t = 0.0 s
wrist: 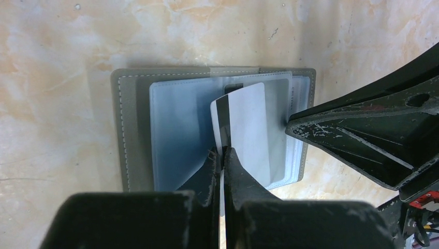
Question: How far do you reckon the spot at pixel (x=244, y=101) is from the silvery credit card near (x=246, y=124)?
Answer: 0.017 m

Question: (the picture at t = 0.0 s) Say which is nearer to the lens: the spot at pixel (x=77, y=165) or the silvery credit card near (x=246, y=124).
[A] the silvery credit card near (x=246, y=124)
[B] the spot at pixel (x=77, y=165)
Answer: [B]

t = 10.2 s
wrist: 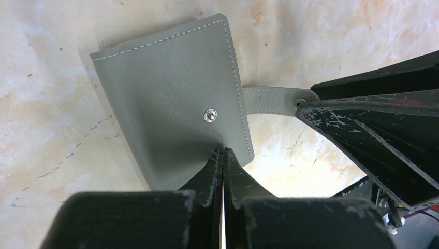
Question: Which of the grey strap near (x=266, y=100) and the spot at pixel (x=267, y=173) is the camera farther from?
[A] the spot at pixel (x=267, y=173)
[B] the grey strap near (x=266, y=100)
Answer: [A]

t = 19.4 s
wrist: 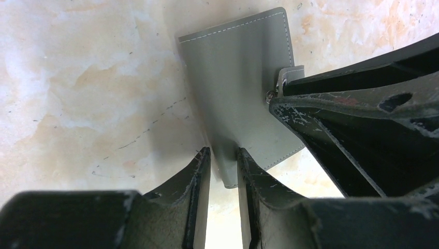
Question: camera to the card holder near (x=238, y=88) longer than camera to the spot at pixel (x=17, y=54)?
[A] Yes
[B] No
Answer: [A]

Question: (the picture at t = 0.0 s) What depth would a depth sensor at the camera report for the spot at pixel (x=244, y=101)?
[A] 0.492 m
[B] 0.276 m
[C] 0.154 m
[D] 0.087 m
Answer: [C]

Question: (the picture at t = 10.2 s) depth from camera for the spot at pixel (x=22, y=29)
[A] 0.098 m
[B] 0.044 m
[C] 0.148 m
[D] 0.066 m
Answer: [A]

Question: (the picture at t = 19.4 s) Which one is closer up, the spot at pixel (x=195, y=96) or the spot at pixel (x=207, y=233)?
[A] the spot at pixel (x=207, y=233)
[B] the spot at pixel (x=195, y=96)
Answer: [B]

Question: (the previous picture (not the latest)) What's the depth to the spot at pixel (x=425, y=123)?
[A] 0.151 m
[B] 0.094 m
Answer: [B]

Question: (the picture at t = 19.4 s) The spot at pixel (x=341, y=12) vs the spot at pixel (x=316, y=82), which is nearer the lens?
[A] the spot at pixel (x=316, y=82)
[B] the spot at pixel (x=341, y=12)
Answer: [A]

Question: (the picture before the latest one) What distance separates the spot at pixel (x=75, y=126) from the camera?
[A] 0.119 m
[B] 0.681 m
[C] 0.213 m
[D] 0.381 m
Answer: [A]

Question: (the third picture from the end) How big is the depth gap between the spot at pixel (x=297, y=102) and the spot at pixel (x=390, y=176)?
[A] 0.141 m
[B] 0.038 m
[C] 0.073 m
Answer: [B]

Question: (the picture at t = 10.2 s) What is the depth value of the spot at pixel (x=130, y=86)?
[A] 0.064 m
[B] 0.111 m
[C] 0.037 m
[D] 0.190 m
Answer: [B]

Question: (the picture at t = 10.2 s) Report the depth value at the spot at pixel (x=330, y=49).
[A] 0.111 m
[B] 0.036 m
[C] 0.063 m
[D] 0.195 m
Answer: [D]

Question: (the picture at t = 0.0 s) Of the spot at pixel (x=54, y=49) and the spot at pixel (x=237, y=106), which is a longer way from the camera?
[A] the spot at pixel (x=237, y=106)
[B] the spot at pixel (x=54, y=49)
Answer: [A]

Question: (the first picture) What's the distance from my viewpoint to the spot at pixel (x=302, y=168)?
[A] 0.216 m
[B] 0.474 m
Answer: [A]

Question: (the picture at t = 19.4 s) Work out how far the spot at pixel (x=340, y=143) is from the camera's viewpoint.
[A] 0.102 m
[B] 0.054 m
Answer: [A]

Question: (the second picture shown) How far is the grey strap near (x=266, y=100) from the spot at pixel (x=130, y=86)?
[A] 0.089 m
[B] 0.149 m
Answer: [A]

